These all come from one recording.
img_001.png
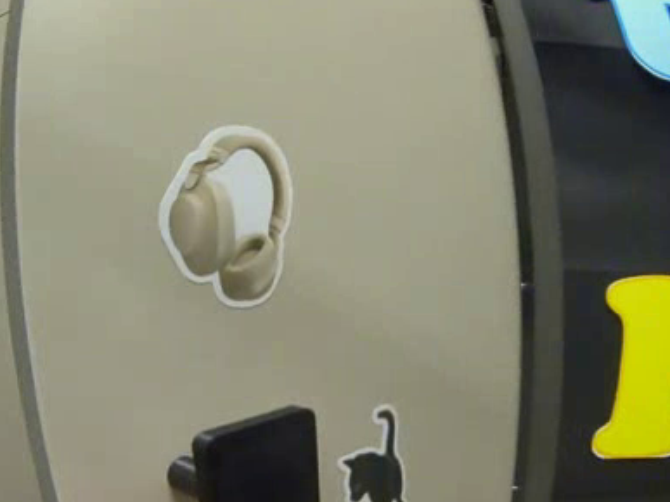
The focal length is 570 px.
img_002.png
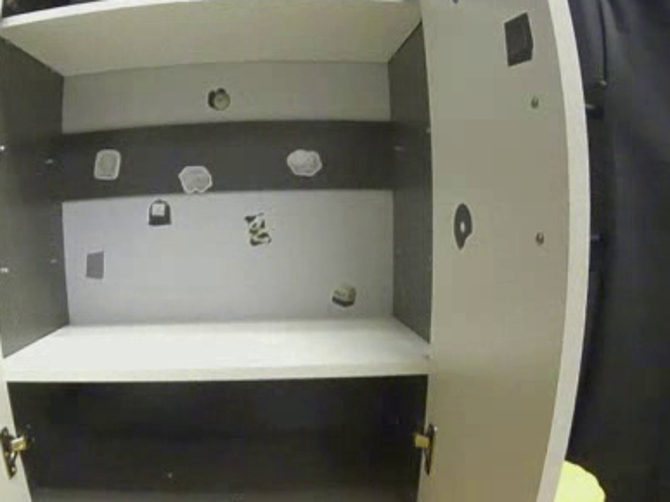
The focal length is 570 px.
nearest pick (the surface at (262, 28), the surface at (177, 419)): the surface at (262, 28)
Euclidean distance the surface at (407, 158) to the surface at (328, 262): 213 millimetres
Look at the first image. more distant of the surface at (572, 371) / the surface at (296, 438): the surface at (572, 371)
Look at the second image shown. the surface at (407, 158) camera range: 703 millimetres
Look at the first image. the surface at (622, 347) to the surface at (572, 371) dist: 73 millimetres
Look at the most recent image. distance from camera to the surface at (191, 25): 589 millimetres
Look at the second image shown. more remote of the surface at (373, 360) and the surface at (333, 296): the surface at (333, 296)
